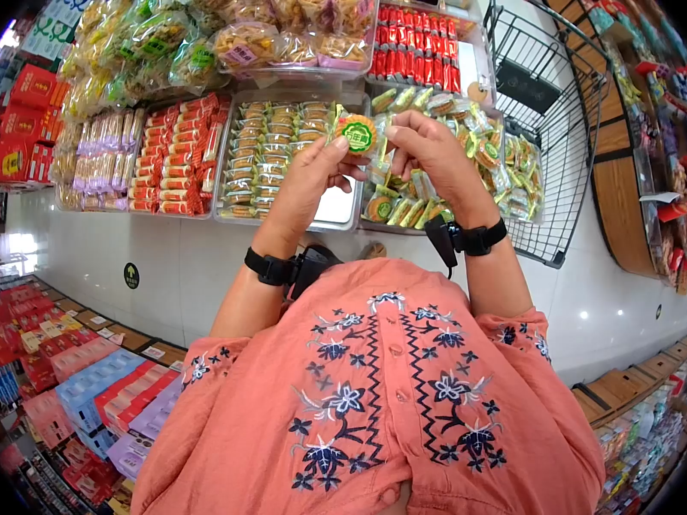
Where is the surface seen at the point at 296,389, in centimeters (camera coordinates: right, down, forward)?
(-3.4, 9.7, 17.5)

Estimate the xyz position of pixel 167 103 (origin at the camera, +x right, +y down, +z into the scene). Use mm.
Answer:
(-442, -386, 468)

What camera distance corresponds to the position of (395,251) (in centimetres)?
133.6

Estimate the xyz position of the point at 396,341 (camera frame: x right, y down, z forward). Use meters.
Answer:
(0.045, 0.072, 0.216)

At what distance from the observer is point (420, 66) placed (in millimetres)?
442

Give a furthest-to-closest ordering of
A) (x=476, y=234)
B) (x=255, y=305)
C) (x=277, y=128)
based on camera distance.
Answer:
(x=277, y=128)
(x=255, y=305)
(x=476, y=234)

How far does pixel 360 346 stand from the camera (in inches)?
8.68

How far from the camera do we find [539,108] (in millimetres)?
684

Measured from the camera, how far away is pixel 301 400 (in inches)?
6.69

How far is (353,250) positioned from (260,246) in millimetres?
970

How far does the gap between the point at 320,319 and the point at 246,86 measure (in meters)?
0.545

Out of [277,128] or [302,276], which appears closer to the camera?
[302,276]

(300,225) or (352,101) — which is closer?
(300,225)

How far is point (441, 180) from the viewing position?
11.09 inches

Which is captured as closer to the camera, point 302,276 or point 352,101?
point 302,276

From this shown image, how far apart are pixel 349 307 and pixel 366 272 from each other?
0.263 ft

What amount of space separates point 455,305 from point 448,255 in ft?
0.262

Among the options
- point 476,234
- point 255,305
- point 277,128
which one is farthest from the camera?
point 277,128

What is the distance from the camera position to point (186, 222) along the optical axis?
4.511 ft

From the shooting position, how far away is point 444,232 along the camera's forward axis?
323 millimetres

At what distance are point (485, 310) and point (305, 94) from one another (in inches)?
21.73

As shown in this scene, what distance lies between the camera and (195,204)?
0.500m

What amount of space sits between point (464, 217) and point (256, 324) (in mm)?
292
